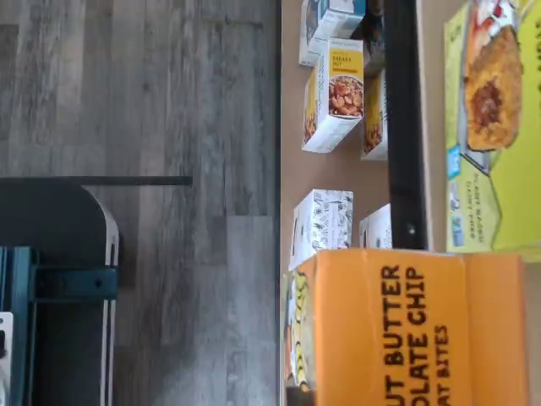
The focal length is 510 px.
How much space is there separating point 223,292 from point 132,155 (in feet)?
1.08

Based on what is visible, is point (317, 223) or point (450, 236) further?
point (317, 223)

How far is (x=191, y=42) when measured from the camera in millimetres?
1088

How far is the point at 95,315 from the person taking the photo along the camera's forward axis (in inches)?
25.48

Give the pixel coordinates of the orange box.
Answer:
(405, 330)

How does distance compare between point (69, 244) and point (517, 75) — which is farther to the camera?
point (69, 244)

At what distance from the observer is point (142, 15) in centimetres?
108.8

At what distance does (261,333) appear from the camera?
39.28 inches

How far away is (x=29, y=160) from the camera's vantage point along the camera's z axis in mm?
1002

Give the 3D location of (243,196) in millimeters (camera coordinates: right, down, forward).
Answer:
(-71, -32, 1042)

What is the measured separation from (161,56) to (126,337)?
57.5cm

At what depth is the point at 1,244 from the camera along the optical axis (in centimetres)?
65.6

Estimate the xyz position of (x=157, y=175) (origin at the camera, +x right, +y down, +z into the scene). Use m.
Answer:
(-0.242, -0.074, 1.026)

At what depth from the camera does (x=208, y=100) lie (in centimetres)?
106.8

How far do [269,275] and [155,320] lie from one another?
23.4 centimetres

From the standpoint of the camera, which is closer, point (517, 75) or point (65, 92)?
point (517, 75)

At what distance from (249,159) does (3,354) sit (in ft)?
2.02

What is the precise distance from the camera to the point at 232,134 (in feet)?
3.48
